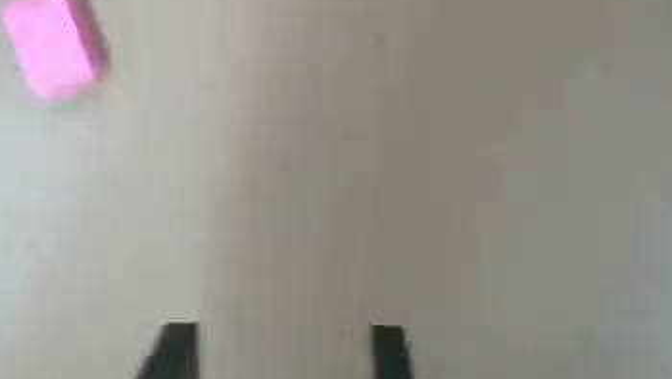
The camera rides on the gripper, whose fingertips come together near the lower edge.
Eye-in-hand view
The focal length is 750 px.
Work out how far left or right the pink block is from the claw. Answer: Left: 91 millimeters
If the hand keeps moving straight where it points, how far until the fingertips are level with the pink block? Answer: 113 millimeters
